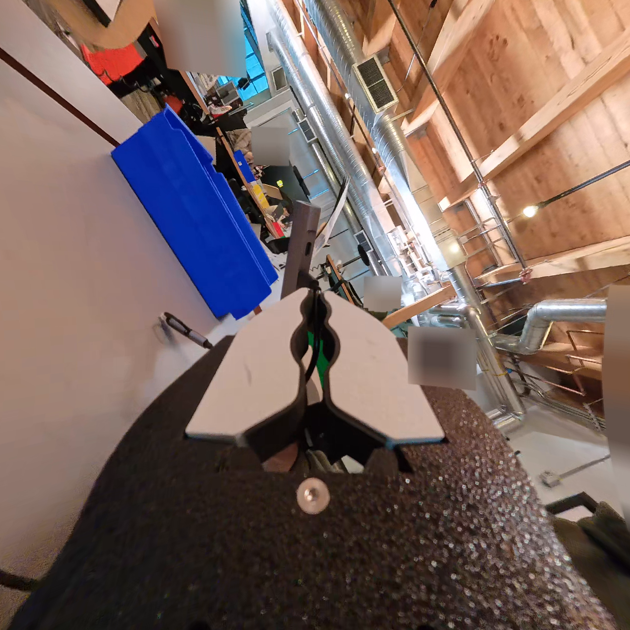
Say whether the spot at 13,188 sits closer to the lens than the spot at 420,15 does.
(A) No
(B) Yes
B
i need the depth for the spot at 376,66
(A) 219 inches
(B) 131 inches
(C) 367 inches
B
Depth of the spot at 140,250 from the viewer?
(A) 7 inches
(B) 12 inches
B
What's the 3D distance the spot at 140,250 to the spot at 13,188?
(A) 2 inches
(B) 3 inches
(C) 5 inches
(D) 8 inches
C
